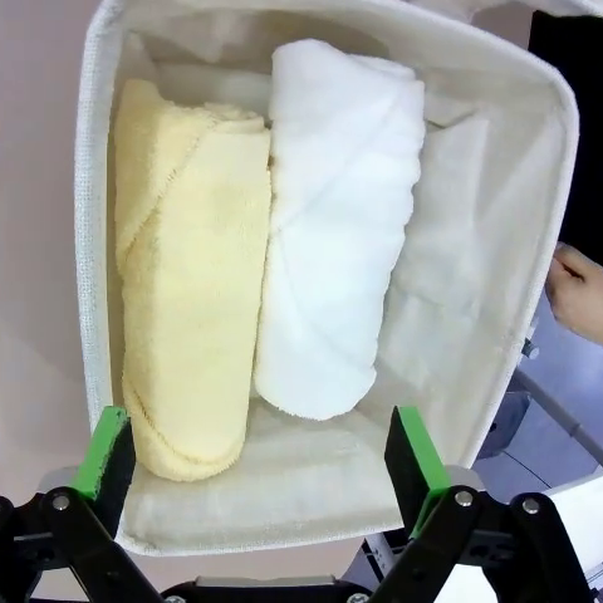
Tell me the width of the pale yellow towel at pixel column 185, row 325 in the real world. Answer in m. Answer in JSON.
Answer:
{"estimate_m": 0.072}
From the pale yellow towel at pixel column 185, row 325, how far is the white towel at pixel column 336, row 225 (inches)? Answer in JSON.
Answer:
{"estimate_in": 3.5}
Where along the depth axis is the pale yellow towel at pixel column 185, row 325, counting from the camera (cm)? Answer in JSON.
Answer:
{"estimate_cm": 22.3}
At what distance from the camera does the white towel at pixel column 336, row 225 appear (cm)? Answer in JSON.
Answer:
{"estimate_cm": 21.3}
